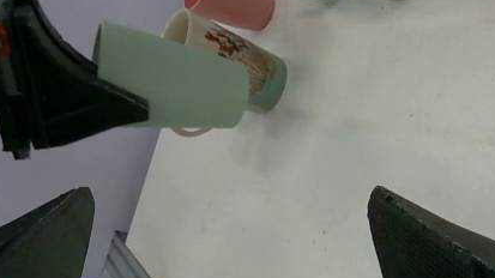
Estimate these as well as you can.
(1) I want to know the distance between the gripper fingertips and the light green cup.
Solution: Estimated at 9.3 in.
